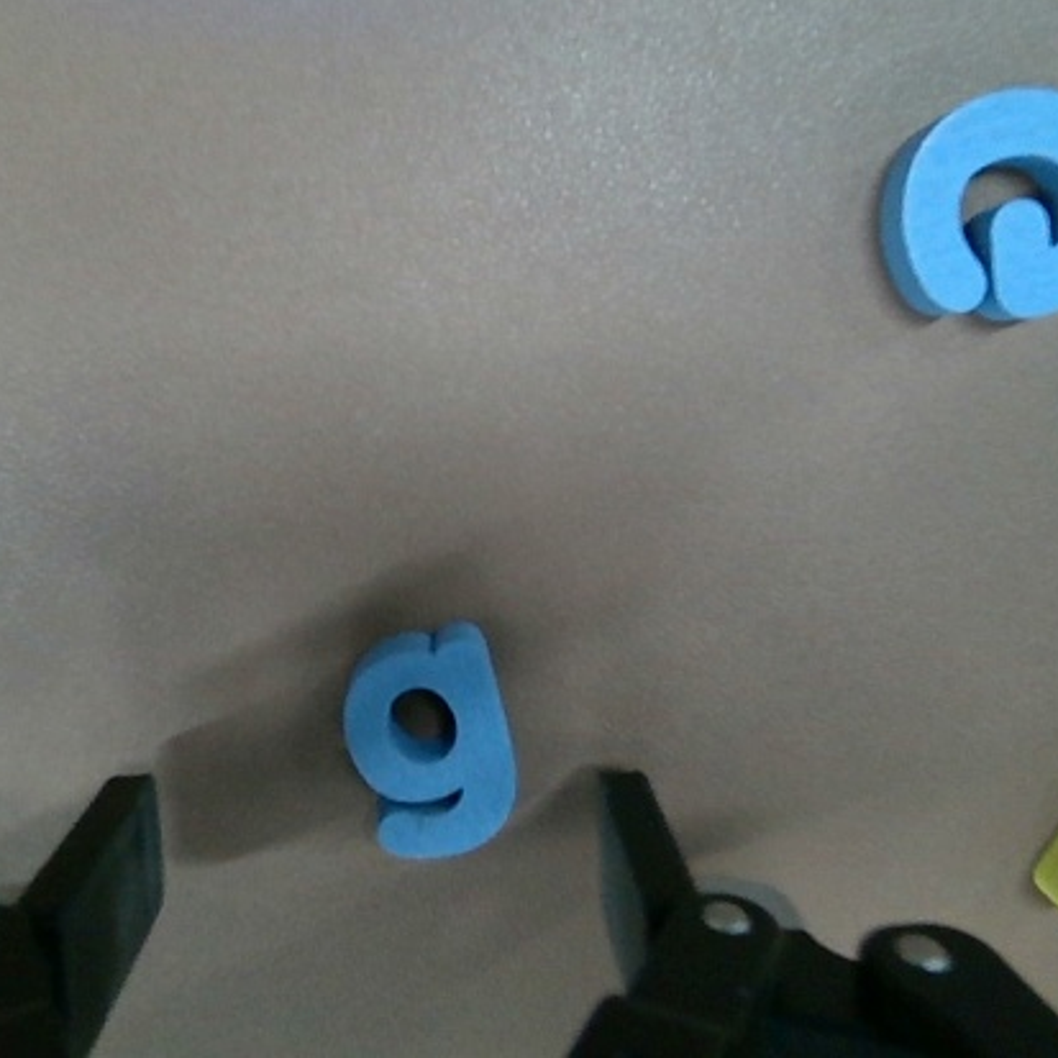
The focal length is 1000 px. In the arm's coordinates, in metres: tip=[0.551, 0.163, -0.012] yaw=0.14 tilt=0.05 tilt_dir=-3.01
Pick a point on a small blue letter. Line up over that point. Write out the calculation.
Small blue letter: at (447, 790)
Where the gripper would land: (379, 808)
Offset right in the image ≈ 0.012 m
Offset up in the image ≈ 0.012 m
Image right, in the arm's axes = (cos(yaw), sin(yaw)) = (cos(0.14), sin(0.14)) = (0.990, 0.140)
Image up, in the arm's axes = (-sin(yaw), cos(yaw)) = (-0.140, 0.990)
Move = offset right × image right + offset up × image up = 0.012 × (0.990, 0.140) + 0.012 × (-0.140, 0.990) = (0.010, 0.014) m
New position = tip + move = (0.551, 0.163) + (0.010, 0.014) = (0.561, 0.177) m
Distance to move = √(0.010² + 0.014²) = 0.017 m
Already lined up (within 0.02 m)? 0.017 < 0.02, so yes
